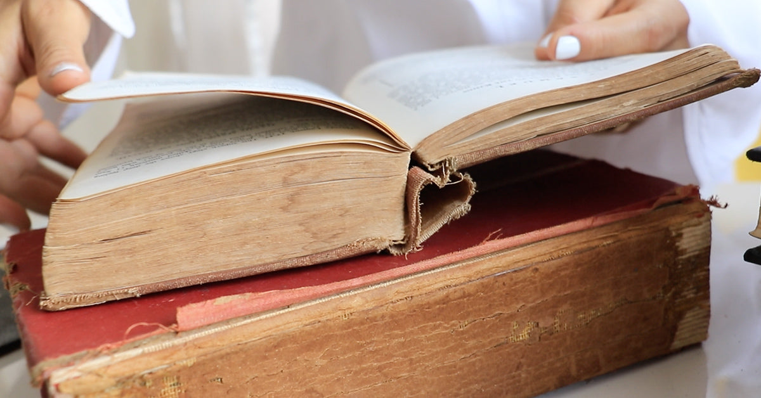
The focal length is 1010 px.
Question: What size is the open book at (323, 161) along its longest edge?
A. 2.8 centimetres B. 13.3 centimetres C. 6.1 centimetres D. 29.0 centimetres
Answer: D

